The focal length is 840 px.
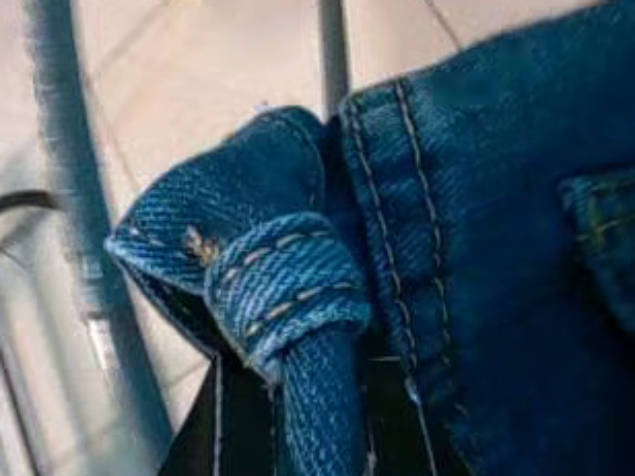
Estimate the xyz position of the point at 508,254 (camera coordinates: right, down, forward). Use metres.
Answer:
(0.028, 0.002, 0.127)

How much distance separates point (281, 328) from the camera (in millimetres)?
82

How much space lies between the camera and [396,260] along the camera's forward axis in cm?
12.0

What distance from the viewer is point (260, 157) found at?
100 mm

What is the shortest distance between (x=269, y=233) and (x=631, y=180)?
71mm

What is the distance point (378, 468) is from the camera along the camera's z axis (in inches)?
3.00

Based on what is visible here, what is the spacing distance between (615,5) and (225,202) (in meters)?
0.081

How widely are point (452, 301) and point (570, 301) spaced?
22 millimetres

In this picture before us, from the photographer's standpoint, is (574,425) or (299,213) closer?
(299,213)

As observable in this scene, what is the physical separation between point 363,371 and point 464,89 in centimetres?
5.5

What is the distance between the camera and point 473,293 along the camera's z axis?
12.5cm

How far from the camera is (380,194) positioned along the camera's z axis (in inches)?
4.70

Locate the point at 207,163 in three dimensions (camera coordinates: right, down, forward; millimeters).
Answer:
(-13, -9, 98)

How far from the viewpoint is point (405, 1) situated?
3.508 ft

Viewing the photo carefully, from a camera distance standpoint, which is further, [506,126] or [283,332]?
[506,126]

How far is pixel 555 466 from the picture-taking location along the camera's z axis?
125 millimetres

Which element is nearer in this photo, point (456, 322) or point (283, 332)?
point (283, 332)

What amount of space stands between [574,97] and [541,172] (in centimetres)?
1.2

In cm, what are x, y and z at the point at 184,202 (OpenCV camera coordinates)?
(-1.5, -0.4, 9.4)

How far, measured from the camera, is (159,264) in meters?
0.094
